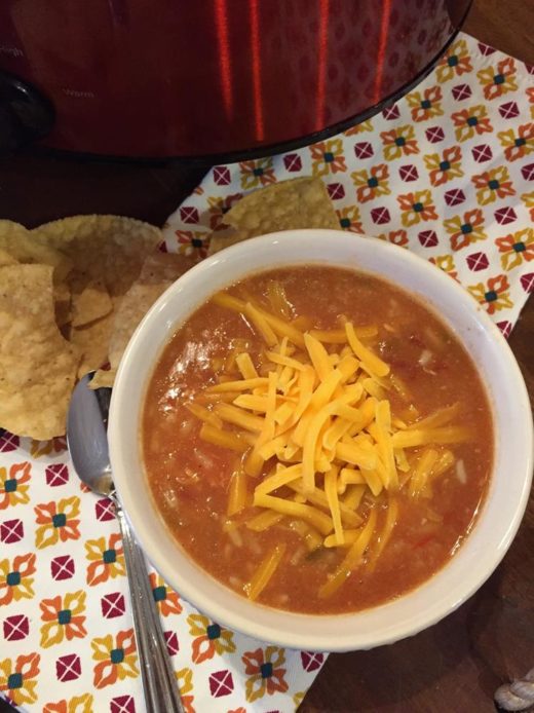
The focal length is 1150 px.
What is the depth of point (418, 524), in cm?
38.3
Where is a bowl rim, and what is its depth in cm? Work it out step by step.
Position in the image: (260, 611)
Opposite edges: (238, 245), (380, 642)
Span in pixels = sqrt((380 - 238)^2 + (642 - 245)^2) = 422 px
Real span ≈ 14.1 cm
Distance = focal length * real span / span in pixels = 1150 * 14.1 / 422 = 38.4 cm
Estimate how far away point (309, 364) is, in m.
0.397
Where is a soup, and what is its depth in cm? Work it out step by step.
Position in the image: (316, 439)
Opposite edges: (172, 340), (464, 537)
Span in pixels = sqrt((464 - 172)^2 + (537 - 340)^2) = 352 px
Real span ≈ 11.9 cm
Distance = focal length * real span / span in pixels = 1150 * 11.9 / 352 = 38.9 cm
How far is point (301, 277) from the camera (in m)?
0.420
